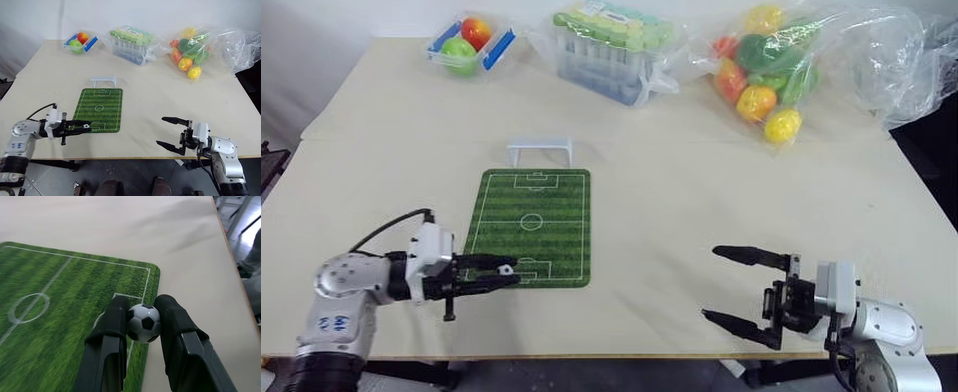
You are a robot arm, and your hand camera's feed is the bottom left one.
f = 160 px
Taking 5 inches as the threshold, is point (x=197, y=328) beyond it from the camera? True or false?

false

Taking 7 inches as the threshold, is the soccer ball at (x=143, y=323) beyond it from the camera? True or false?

false

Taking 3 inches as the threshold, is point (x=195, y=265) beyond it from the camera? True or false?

true

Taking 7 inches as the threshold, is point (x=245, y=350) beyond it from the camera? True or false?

false

